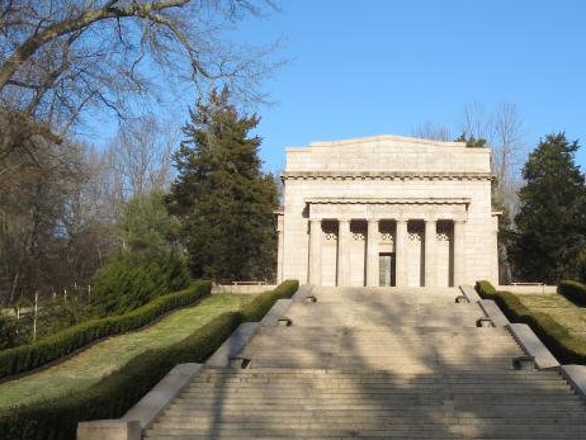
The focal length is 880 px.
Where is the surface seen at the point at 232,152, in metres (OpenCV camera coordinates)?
(-3.53, -4.00, 53.57)

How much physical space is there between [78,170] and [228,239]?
1742 cm

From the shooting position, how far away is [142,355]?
1909 cm

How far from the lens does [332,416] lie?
1666 centimetres

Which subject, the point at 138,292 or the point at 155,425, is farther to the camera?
the point at 138,292

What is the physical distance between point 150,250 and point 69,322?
24.9 metres

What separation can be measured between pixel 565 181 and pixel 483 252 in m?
9.12

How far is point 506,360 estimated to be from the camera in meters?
21.6

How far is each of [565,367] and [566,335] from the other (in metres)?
3.53

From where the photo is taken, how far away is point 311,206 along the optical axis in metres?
49.2

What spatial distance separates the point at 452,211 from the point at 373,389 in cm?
3129

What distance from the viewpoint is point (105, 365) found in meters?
21.9

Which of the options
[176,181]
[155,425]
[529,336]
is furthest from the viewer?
[176,181]

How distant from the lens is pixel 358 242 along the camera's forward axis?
1980 inches

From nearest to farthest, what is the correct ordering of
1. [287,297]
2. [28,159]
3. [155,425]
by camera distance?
[155,425] < [28,159] < [287,297]

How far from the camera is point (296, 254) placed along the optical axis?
49862 mm

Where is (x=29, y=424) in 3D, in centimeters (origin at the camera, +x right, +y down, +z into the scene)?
(-393, 308, 1362)

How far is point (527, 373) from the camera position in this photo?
748 inches

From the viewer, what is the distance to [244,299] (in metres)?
37.1

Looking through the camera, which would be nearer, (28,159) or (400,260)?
(28,159)

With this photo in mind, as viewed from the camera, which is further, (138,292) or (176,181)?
(176,181)

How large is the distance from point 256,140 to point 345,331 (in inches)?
1217

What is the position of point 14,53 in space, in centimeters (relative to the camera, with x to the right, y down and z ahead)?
(-730, -437, 2428)
